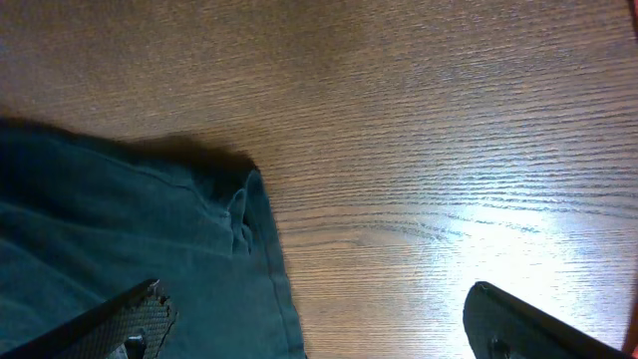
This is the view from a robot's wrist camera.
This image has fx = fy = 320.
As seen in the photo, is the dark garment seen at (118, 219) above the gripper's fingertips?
Yes.

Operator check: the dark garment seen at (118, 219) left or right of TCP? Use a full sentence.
To bring the tool in line with the dark garment seen at (118, 219), nudge it left.

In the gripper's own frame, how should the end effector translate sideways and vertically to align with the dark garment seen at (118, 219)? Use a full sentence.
The alignment correction needed for the dark garment seen at (118, 219) in the end effector's frame is 13.1 centimeters left and 4.1 centimeters down.

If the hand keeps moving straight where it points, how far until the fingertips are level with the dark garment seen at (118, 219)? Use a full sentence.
The gripper's remaining advance to be level with the dark garment seen at (118, 219) is 10.8 centimeters.

